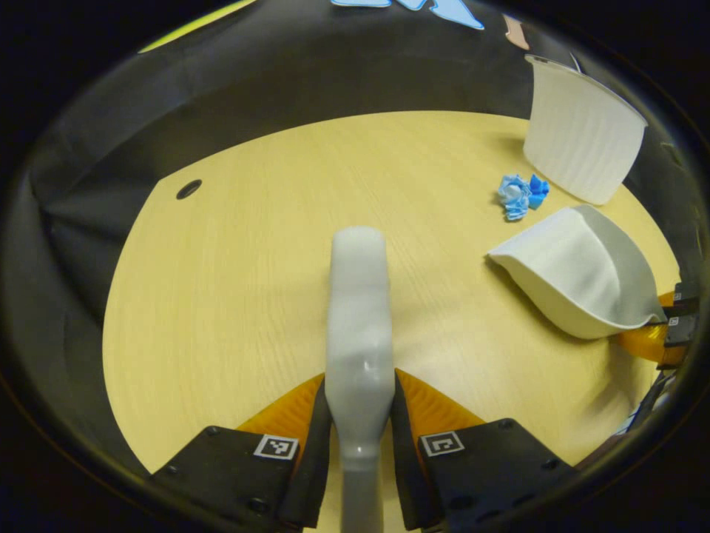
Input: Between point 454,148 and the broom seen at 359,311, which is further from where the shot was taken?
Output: Point 454,148.
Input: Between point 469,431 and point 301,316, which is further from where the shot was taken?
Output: Point 301,316.
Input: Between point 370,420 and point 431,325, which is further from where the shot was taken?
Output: Point 431,325.
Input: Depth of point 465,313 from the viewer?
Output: About 18.3cm.
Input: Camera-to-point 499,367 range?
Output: About 15.1cm.
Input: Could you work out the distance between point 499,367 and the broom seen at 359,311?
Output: About 13.6cm.
